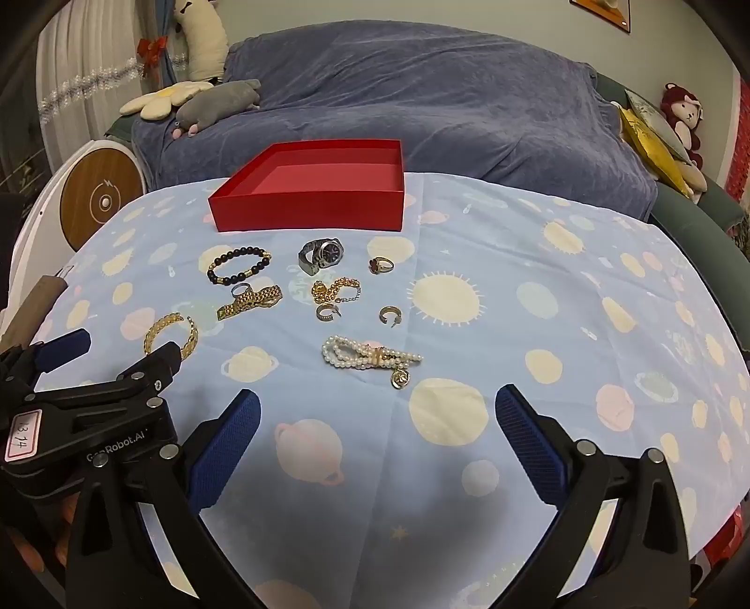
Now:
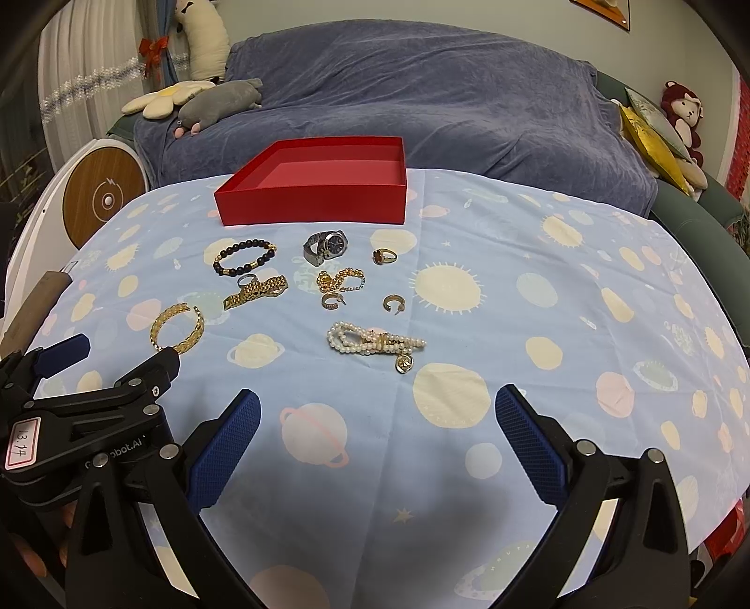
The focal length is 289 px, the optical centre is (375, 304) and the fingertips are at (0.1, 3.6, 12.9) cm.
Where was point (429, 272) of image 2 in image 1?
[427, 282]
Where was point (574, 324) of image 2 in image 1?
[575, 335]
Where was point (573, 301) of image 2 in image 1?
[574, 311]
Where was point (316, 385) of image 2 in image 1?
[311, 401]
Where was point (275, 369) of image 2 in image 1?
[269, 383]
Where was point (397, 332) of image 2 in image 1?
[393, 346]
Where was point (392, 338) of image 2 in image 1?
[387, 353]
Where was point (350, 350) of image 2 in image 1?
[345, 364]
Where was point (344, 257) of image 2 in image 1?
[340, 266]
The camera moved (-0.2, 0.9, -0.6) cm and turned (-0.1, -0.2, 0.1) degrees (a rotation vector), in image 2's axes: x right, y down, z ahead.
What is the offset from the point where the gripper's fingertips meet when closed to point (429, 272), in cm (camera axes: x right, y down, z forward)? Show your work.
In image 1: (427, 282)
Lens distortion: small
Corrected for the turn = (427, 282) rotated by (0.1, 0.2, -0.1) degrees = (428, 281)
Parallax in y = 281 - 272 = 9 px, too small to triangulate
Estimated depth: about 27.1 cm
Right of the camera = (x - centre x) * depth / focal length = (429 - 375) * 27.1 / 289 = 5.1 cm
Down from the camera = (y - centre y) * depth / focal length = (272 - 304) * 27.1 / 289 = -3.0 cm
From the fingertips = (right, down, depth) - fingertips = (5.1, -3.0, 27.1) - (0.1, 3.6, 12.9) = (5.0, -6.6, 14.2) cm
Is that point where the fingertips would close? no
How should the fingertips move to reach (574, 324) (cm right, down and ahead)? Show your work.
In image 1: (575, 335)
Lens distortion: too large to triangulate
Estimated depth: about 22.3 cm
Right of the camera: about 18.7 cm
Down from the camera: about 1.9 cm
From the fingertips = (right, down, depth) - fingertips = (18.7, 1.9, 22.3) - (0.1, 3.6, 12.9) = (18.6, -1.7, 9.4) cm
Is that point where the fingertips would close? no
